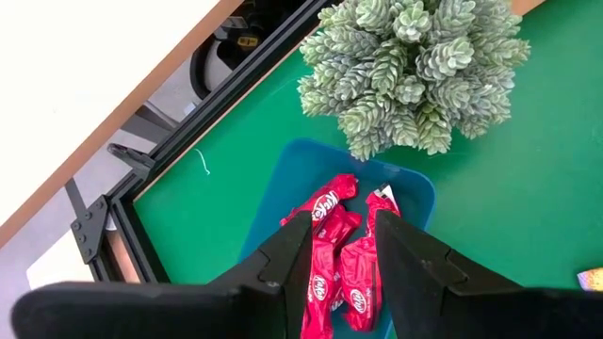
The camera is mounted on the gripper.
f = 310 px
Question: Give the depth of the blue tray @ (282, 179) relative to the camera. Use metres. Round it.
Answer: 0.26m.

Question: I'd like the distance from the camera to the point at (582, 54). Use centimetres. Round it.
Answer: 26cm.

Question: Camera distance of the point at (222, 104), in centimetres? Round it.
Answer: 36cm.

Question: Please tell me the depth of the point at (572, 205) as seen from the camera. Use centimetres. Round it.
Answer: 24cm.

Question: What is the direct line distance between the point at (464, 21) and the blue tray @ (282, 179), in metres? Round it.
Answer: 0.17m.

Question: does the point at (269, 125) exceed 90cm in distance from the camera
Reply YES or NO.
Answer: NO.

